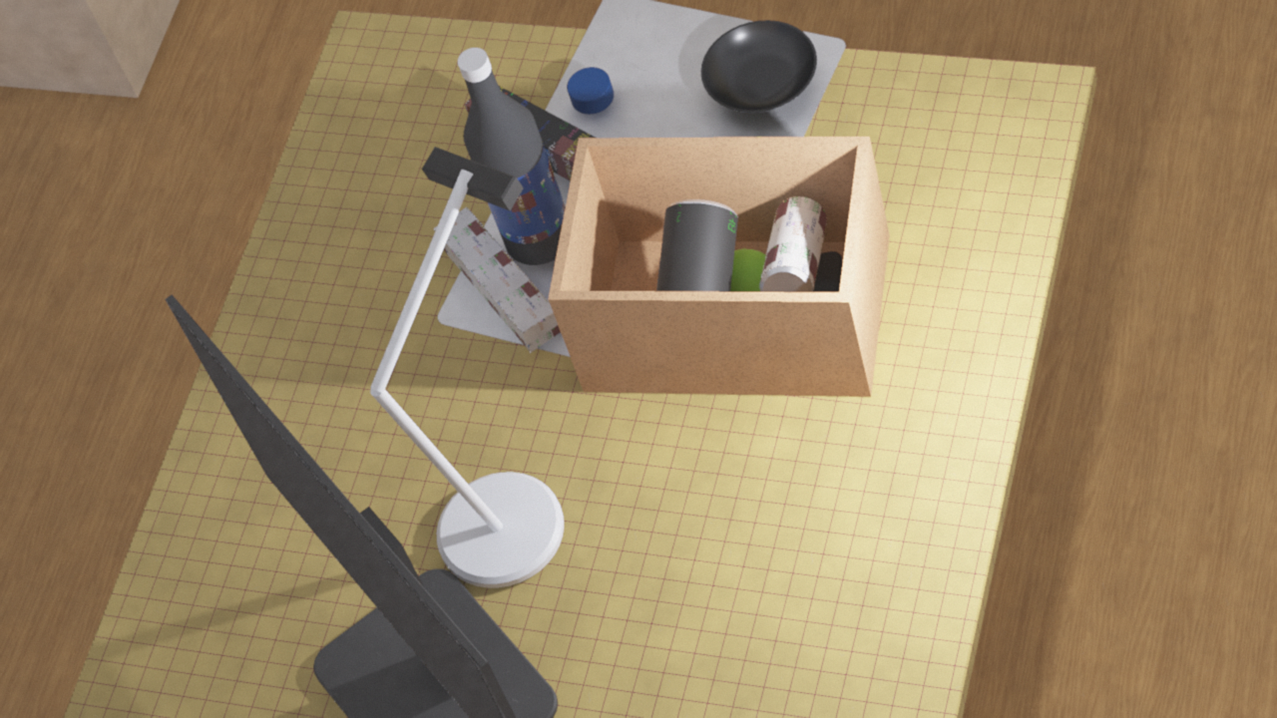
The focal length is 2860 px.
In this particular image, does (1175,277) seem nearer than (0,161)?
Yes

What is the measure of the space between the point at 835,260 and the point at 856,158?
6.48 inches

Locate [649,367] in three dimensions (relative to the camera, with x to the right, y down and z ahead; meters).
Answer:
(0.012, 0.009, 2.902)

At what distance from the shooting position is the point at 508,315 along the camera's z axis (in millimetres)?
2987

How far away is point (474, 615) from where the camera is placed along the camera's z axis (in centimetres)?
282.7

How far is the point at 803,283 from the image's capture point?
282.6 cm

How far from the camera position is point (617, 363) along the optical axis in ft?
9.530

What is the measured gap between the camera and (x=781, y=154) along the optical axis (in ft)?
9.466

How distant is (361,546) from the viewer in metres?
2.511

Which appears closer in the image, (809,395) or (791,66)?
(809,395)

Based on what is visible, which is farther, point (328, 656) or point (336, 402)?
point (336, 402)

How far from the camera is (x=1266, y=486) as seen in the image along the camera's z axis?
148.30 inches

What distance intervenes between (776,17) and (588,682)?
5.987 ft

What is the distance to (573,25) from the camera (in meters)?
4.445

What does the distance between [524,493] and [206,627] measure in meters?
0.349

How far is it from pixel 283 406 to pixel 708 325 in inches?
19.52

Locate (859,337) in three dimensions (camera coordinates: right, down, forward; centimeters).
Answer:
(21.7, -2.1, 281.4)
